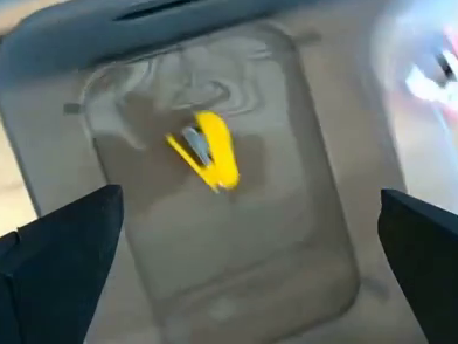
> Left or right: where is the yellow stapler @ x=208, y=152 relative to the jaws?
That's left.
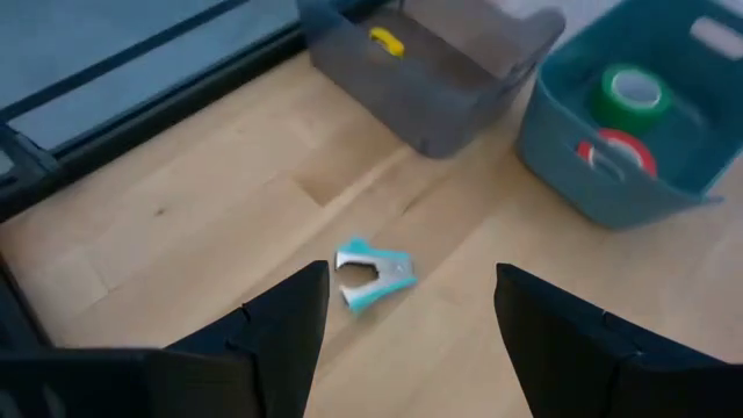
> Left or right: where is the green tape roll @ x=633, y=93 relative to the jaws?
That's right.
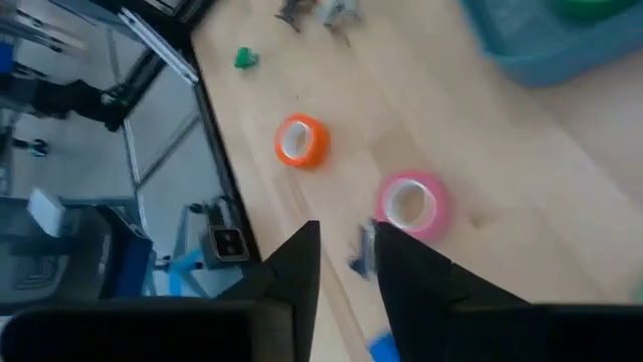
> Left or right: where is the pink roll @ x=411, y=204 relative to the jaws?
That's right.
